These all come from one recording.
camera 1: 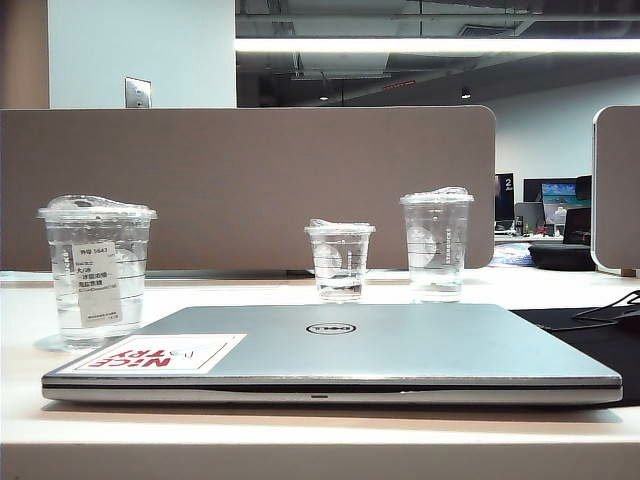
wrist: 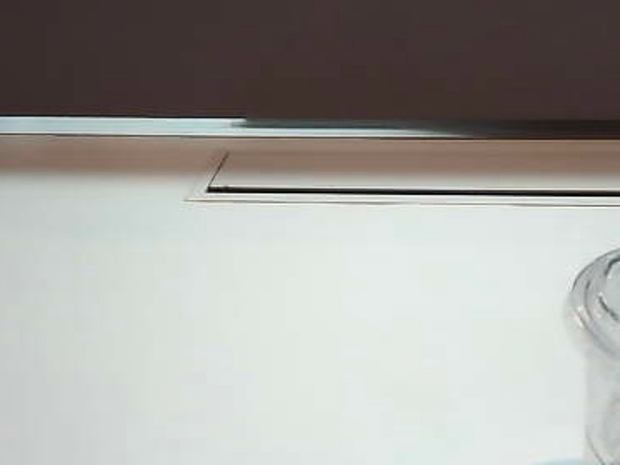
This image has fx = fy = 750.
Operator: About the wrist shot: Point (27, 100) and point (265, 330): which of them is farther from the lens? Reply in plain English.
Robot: Point (27, 100) is more distant.
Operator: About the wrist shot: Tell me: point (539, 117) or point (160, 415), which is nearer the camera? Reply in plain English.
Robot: The closer one is point (160, 415).
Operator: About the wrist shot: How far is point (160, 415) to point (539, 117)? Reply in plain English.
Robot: approx 0.474 meters
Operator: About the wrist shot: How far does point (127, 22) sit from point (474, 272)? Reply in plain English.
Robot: That's roughly 0.406 meters.
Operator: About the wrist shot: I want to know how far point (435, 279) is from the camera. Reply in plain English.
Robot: About 0.484 meters from the camera.
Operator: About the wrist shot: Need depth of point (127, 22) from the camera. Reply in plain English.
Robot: I'd estimate 0.702 meters.
